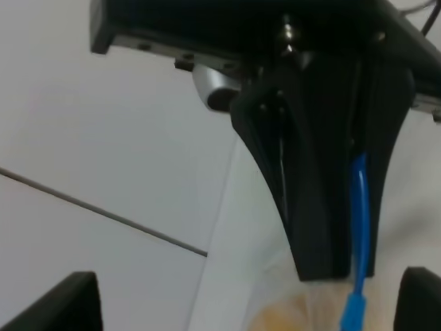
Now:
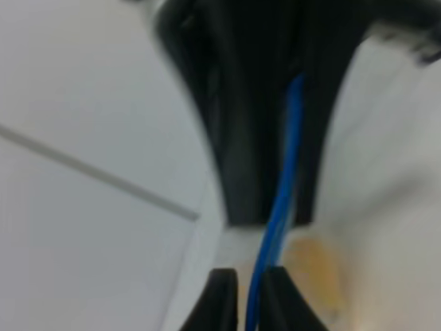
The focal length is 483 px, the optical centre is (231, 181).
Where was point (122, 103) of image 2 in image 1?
[126, 158]
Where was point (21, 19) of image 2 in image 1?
[29, 85]
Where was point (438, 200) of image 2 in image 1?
[434, 244]
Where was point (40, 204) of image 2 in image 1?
[51, 258]
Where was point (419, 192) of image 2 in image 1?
[417, 236]
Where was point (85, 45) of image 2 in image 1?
[89, 106]
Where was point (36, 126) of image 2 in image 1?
[45, 184]
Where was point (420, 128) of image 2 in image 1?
[411, 178]
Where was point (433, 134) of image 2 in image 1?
[423, 184]
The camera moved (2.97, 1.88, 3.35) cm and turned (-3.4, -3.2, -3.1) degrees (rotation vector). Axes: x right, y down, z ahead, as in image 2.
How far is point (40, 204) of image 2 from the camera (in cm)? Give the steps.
Match in image 1: (51, 258)
Lens distortion: small
With the camera's turn undone = (51, 258) rotated by (3.4, 3.2, 3.1) degrees = (79, 219)
Disparity in x = 79 − 40 = 39 px
Pixels from centre = 79 − 231 = -152 px
Depth = (focal length × move right − pixels from centre × move ahead) / disparity = (483 × 2.97 − (-152) × 3.35) / 39 = (1434.51 − (-509.2)) / 39 = 1943.71 / 39 = 49.8 cm
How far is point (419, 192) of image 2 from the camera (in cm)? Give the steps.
Match in image 1: (417, 236)
Lens distortion: small
With the camera's turn undone = (417, 236) rotated by (3.4, 3.2, 3.1) degrees = (445, 219)
Disparity in y = 219 − 192 = 27 px
Pixels from centre = 219 − 181 = 38 px
Depth = (focal length × move down − pixels from centre × move ahead) / disparity = (483 × 1.88 − 38 × 3.35) / 27 = (908.04 − 127.3) / 27 = 780.74 / 27 = 28.9 cm
